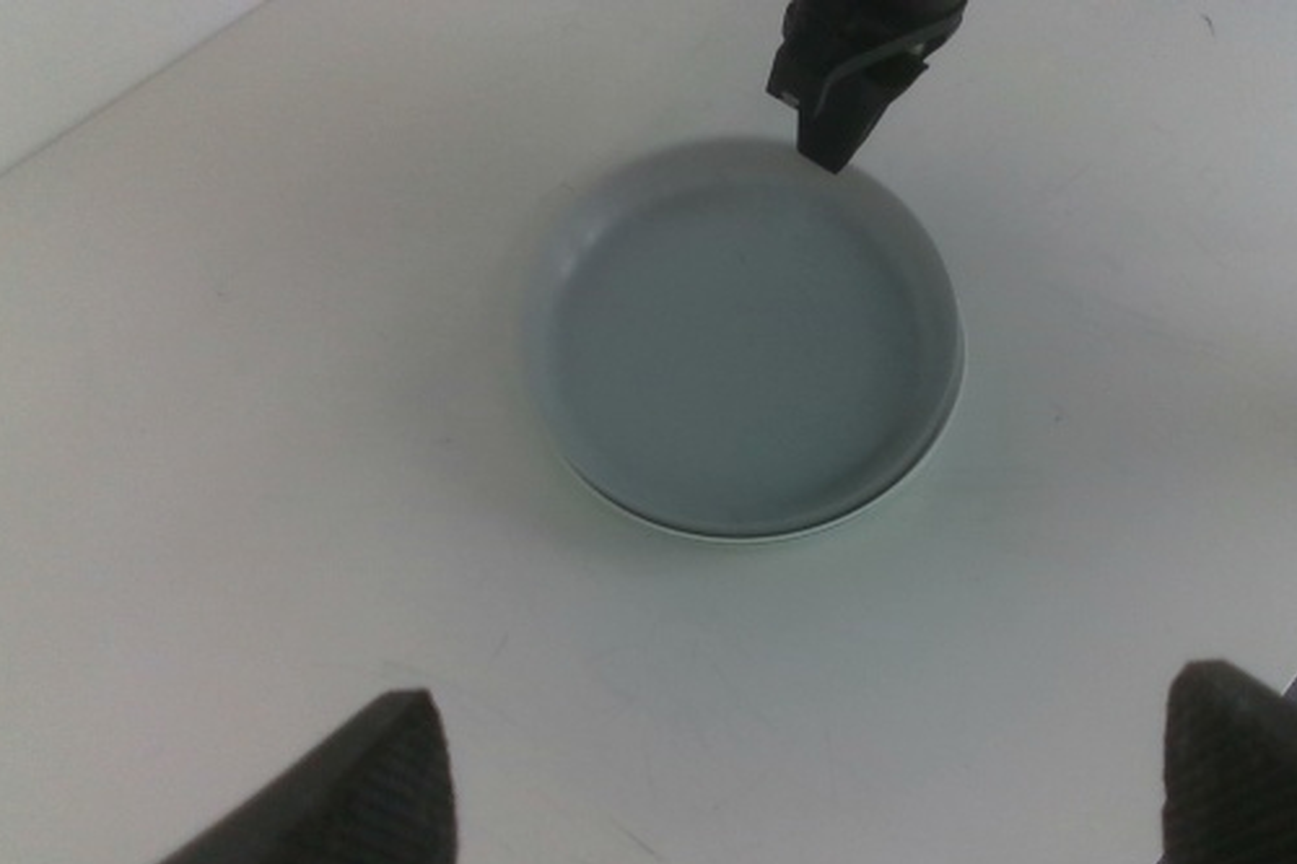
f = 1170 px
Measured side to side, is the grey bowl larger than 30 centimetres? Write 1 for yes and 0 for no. 0
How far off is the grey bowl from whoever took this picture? 53.3 centimetres
